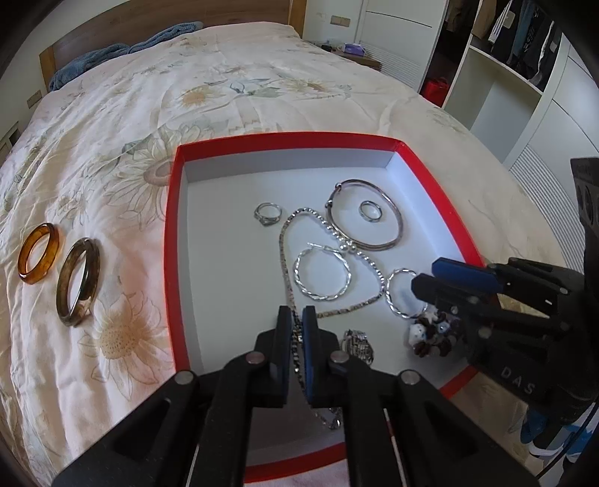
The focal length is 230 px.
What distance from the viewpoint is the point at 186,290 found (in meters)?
0.122

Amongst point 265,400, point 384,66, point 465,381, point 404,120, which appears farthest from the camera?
point 384,66

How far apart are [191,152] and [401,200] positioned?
18.4 centimetres

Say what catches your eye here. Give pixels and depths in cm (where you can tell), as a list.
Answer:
- amber bangle (39, 253)
- brown bangle (78, 275)
- bed (262, 112): 24.6 cm
- chain (283, 254)
- silver bangle (365, 217)
- red tray (172, 240): 11.4 cm

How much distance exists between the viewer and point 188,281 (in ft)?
0.424

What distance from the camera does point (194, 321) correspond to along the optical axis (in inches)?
4.78

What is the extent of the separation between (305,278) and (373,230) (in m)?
0.069

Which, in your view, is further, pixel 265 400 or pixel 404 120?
pixel 404 120

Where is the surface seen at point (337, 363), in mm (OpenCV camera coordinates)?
(14, 39, 74)

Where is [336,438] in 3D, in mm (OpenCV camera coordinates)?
(23, 105, 97)

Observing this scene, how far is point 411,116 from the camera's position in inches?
11.28

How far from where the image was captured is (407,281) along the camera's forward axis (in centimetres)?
15.6

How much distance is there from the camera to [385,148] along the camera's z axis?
0.644 ft

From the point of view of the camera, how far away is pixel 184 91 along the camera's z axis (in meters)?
0.299

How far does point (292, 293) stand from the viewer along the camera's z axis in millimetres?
141

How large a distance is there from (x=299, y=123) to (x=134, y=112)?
294 mm

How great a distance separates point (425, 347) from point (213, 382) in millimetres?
125

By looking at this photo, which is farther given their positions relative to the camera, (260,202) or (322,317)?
(260,202)
